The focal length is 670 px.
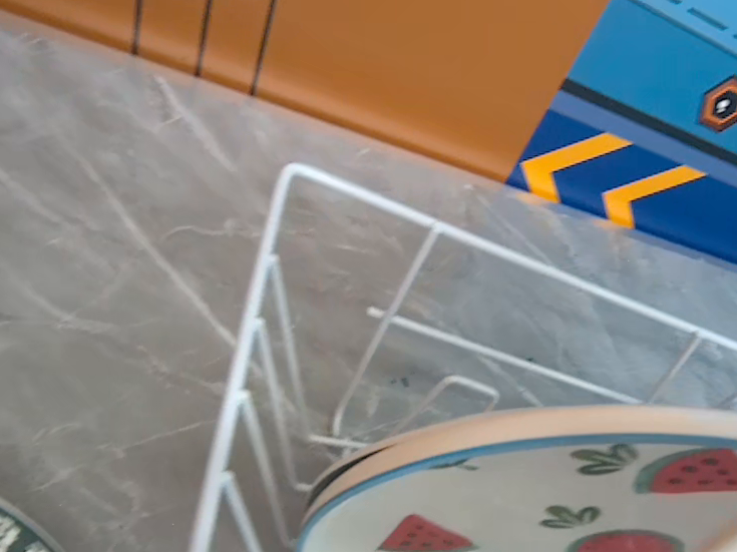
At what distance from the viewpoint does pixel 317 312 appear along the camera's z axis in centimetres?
38.6

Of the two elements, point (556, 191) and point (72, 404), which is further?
point (556, 191)

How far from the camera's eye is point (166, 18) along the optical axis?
0.49 meters

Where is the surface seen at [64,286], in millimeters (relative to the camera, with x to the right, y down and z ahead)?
(-135, 8, 347)

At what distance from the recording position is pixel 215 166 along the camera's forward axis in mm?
433

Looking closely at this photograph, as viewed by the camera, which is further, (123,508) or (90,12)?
(90,12)

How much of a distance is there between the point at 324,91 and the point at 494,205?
0.14 meters

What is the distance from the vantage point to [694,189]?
0.58 metres

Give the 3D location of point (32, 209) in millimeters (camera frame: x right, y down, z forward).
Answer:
(-155, -25, 370)

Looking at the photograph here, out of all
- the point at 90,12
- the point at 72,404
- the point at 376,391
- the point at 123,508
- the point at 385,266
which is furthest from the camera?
the point at 90,12

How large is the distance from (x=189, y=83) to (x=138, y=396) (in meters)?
0.22

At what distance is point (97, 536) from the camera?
0.901 feet

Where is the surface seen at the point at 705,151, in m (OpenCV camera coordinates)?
(0.287, -0.099, 0.548)

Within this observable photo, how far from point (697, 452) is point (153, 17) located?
0.43 m

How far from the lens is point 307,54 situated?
0.50 m

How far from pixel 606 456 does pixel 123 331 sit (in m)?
0.25

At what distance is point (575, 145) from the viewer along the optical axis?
545mm

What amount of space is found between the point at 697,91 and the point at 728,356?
19.7 cm

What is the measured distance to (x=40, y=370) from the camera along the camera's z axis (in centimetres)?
31.5

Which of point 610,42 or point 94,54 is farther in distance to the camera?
point 610,42

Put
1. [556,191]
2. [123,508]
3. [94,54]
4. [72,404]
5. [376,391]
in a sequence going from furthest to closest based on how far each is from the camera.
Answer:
[556,191]
[94,54]
[376,391]
[72,404]
[123,508]

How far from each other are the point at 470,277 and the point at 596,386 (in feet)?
0.36

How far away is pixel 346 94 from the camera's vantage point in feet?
1.71
